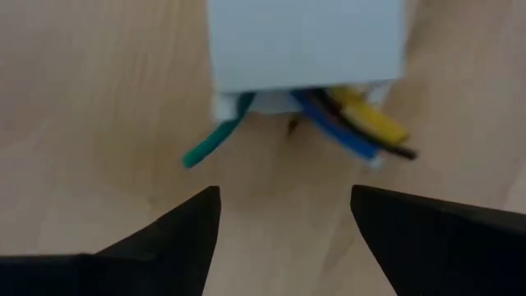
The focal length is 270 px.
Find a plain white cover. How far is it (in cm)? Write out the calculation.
Position in the image: (289, 43)
Edge pixels: (210, 46), (403, 46)
Apparent size = 403 - 210 = 193 px
Physical size ~ 5.8 cm
Distance = focal length * physical size / apparent size = 270 * 5.8 / 193 = 8.1 cm
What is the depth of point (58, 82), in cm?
10.8
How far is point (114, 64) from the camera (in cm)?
11.0
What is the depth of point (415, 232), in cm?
7.4
